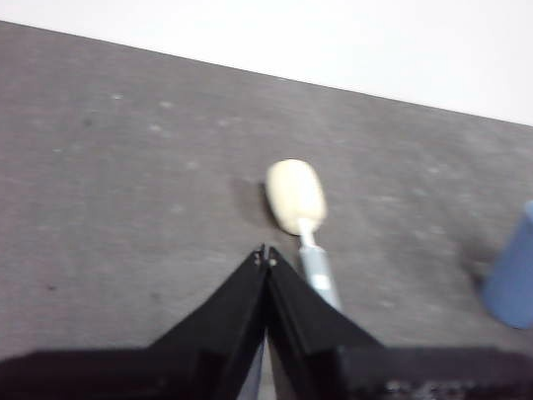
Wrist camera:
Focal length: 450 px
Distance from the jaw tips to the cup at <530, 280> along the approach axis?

238 millimeters or so.

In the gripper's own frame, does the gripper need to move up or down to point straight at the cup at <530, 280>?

It's down in the gripper's frame.

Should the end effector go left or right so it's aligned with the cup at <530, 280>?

right

